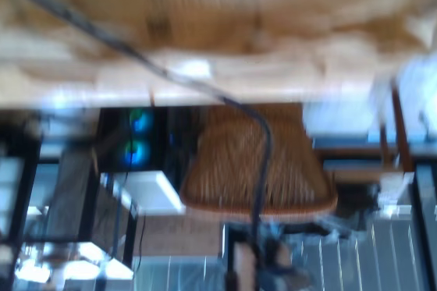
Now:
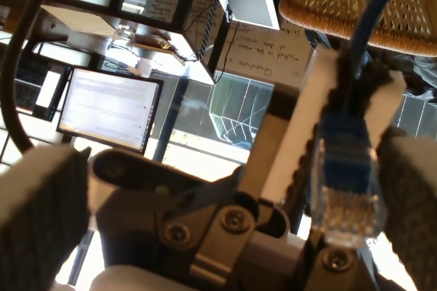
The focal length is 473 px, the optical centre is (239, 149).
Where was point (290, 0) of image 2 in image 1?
[187, 192]
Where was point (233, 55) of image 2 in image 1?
[147, 239]
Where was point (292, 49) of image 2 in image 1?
[202, 222]
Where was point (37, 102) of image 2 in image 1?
out of view
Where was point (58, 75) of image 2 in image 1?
out of view
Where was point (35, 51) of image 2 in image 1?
out of view
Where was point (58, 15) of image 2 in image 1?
out of view
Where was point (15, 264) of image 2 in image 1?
on the gripper
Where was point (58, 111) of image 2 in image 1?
out of view
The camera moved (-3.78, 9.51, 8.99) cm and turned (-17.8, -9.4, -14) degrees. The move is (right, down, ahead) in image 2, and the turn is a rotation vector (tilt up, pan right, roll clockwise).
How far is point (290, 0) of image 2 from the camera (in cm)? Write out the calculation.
Match in image 1: (187, 192)
Lens distortion: small
Corrected for the turn = (187, 192) rotated by (17.8, 9.4, 14) degrees = (274, 40)
Parallax in y = 40 - 0 = 40 px
Pixels from centre = 40 - 149 = -109 px
Depth = (focal length * move down - pixels from centre * move ahead) / parallax = (473 * 9.51 - (-109) * 8.99) / 40 = (4498.23 - (-979.91)) / 40 = 5478.14 / 40 = 137.0 cm
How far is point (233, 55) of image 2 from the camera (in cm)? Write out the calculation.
Match in image 1: (147, 239)
Lens distortion: small
Corrected for the turn = (147, 239) rotated by (17.8, 9.4, 14) degrees = (225, 77)
Parallax in y = 77 - 55 = 22 px
Pixels from centre = 77 - 149 = -72 px
Depth = (focal length * move down - pixels from centre * move ahead) / parallax = (473 * 9.51 - (-72) * 8.99) / 22 = (4498.23 - (-647.28)) / 22 = 5145.51 / 22 = 233.9 cm
